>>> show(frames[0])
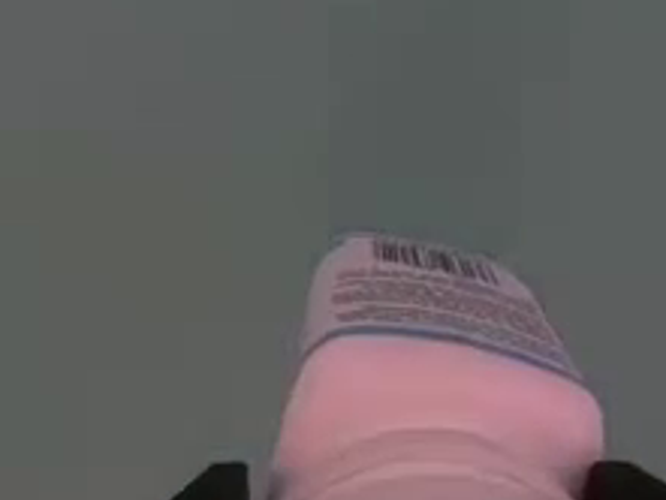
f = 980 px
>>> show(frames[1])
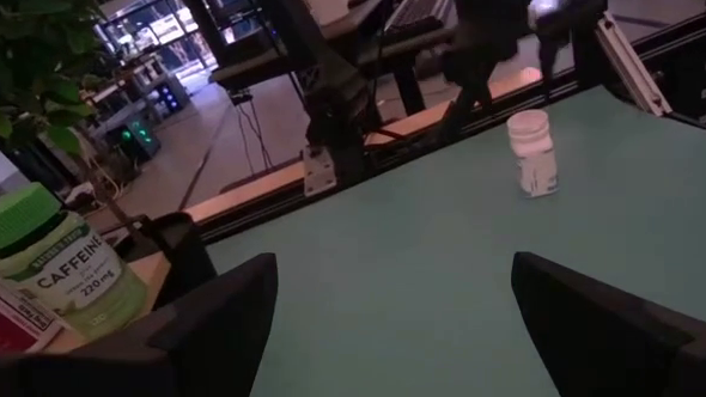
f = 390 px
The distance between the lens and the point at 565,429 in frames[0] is 103 mm.
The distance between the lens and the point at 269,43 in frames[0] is 203 mm.
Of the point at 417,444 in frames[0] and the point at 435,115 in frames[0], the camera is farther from the point at 435,115 in frames[0].
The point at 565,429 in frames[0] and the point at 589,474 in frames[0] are 6 mm apart.
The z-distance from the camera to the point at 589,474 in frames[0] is 104 mm.
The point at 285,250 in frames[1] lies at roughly 503 mm from the camera.
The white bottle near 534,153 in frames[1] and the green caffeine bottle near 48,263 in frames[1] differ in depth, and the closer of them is the green caffeine bottle.
